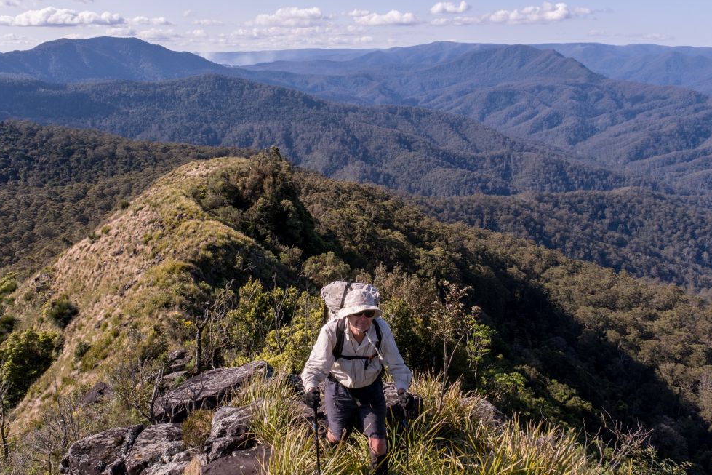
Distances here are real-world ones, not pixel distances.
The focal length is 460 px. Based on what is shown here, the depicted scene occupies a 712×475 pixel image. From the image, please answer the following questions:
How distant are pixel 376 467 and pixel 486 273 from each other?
168 feet

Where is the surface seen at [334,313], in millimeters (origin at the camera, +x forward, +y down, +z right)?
(4635, 763, -213)

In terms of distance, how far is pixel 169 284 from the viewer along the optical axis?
16741 mm

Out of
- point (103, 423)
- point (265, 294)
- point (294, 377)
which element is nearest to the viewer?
point (294, 377)

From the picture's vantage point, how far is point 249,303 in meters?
11.1

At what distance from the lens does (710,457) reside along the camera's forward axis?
40.6 metres

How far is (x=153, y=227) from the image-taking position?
24089 mm

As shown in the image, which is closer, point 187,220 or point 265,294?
point 265,294

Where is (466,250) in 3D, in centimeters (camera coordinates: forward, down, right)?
(6150, 176, 1469)

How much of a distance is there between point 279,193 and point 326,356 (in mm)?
25661

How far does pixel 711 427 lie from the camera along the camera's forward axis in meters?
46.8

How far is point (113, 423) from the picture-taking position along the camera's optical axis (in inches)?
306

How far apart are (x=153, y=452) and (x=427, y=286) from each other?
17780 millimetres

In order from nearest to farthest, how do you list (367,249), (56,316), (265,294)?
1. (265,294)
2. (56,316)
3. (367,249)

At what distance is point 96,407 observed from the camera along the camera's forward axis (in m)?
8.87

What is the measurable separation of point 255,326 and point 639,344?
208 feet

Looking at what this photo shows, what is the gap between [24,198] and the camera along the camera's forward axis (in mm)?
78145

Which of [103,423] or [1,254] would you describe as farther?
[1,254]

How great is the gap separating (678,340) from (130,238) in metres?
66.0

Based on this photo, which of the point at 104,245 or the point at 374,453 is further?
the point at 104,245

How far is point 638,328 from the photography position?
64596 millimetres

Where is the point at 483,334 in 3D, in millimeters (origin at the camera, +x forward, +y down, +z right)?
(12689, 2673, 3485)

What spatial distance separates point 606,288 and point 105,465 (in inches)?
3403
